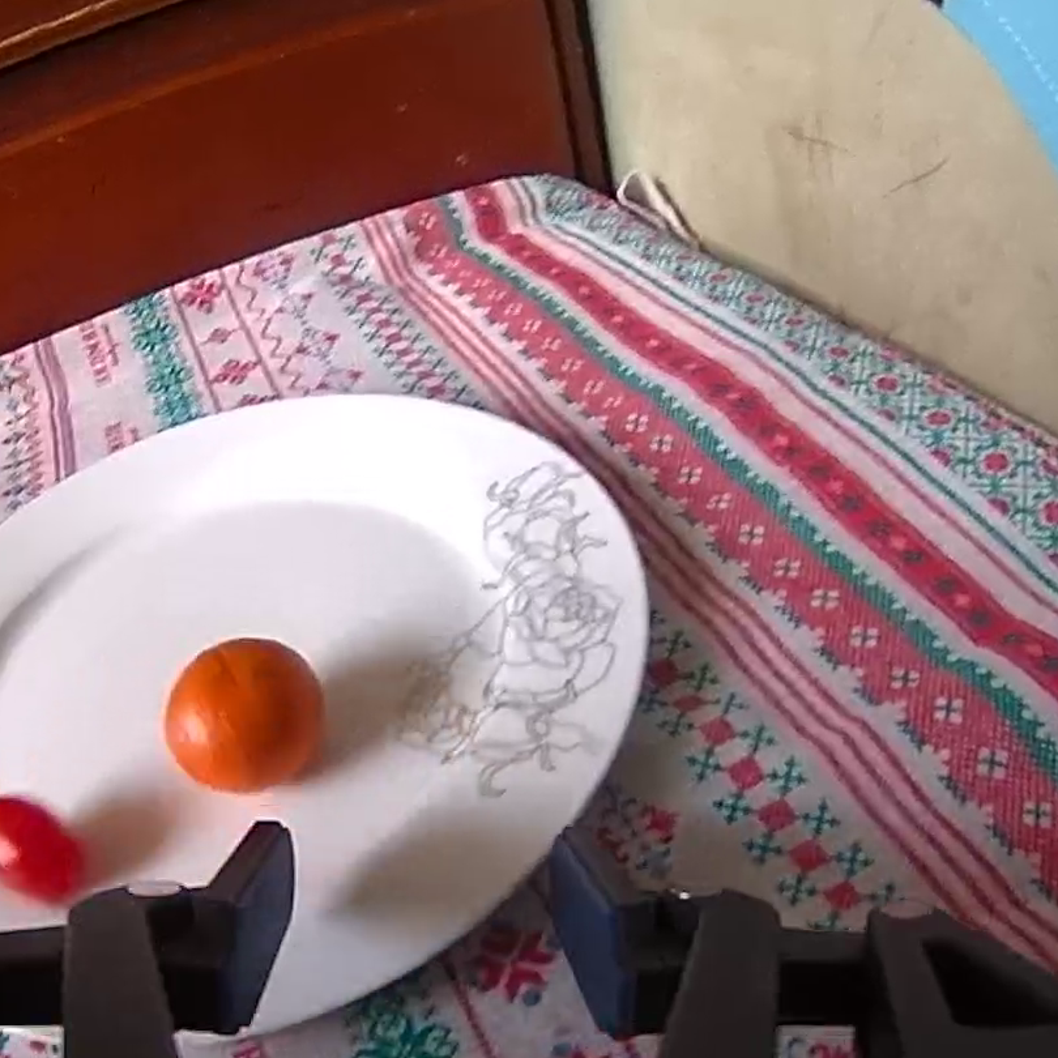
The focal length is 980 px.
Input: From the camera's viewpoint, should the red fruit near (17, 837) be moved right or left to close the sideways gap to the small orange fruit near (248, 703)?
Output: Right.
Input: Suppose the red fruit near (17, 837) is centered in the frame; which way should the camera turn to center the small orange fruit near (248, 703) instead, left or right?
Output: Right.
